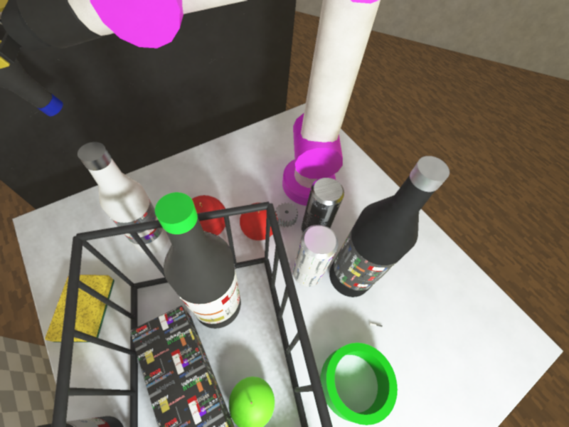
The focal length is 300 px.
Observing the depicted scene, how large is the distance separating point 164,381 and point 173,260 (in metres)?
0.18

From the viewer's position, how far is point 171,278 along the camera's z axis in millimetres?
315

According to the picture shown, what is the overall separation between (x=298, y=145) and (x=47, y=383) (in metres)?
1.02

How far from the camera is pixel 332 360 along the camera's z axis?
0.42 m

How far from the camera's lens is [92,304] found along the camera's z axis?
1.511ft

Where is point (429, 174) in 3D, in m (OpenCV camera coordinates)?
(0.134, -0.037, 0.279)

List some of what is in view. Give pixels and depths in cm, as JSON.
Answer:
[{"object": "bottle", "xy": [385, 230], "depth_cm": 34.7}, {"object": "can", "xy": [314, 255], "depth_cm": 41.2}]

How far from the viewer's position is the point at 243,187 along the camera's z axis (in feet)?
2.04

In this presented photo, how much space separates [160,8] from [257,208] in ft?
0.74

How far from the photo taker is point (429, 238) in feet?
1.95

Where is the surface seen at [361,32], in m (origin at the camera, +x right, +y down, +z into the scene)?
(0.087, -0.205, 0.341)

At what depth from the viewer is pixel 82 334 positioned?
31.1cm

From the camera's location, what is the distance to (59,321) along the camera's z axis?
445 mm

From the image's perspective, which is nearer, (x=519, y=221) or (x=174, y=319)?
(x=174, y=319)

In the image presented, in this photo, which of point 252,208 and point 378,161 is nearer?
point 252,208

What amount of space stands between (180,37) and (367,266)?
1.842ft

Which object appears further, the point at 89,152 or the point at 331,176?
the point at 331,176

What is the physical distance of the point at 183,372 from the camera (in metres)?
0.38
